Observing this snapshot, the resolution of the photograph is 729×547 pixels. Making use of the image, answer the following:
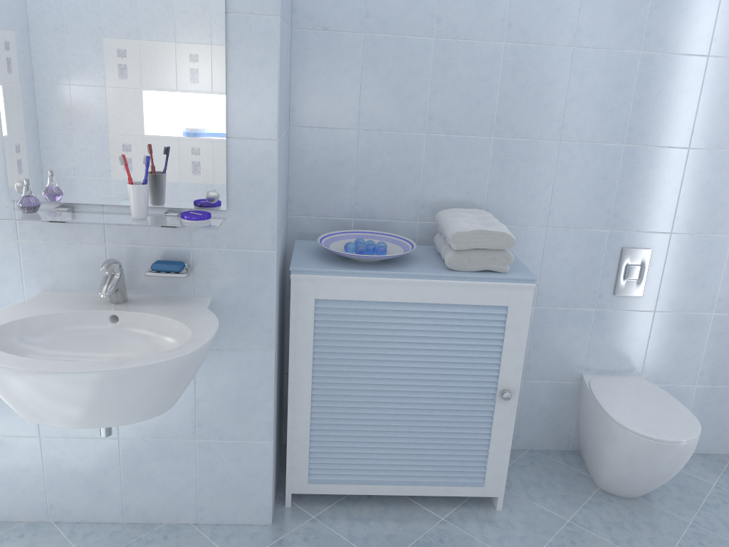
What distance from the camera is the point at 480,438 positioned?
2.27 metres

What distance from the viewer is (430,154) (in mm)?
2362

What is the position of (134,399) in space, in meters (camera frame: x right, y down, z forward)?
(-0.56, 0.31, 1.55)

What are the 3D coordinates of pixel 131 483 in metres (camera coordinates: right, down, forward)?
(-0.79, 0.71, 2.14)

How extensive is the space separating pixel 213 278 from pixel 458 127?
1061 mm

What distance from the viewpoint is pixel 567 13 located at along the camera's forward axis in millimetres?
2237

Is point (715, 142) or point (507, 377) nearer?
point (507, 377)

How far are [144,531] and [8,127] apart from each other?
4.49ft

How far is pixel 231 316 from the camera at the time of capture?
198 centimetres

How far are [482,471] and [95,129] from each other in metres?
1.73

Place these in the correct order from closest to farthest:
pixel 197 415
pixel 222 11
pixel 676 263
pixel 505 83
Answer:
1. pixel 222 11
2. pixel 197 415
3. pixel 505 83
4. pixel 676 263

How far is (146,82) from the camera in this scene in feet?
5.75

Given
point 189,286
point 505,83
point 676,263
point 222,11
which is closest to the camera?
point 222,11

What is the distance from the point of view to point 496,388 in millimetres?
2219

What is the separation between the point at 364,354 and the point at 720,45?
171 cm

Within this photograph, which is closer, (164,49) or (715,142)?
(164,49)

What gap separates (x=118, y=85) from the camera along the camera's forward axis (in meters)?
1.75

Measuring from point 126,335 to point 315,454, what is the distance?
819 mm

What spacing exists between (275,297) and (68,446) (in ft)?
2.85

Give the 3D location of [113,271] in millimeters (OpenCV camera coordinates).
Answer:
(-716, -7, 1801)

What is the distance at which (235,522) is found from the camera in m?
2.21

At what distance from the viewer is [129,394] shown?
1530 millimetres
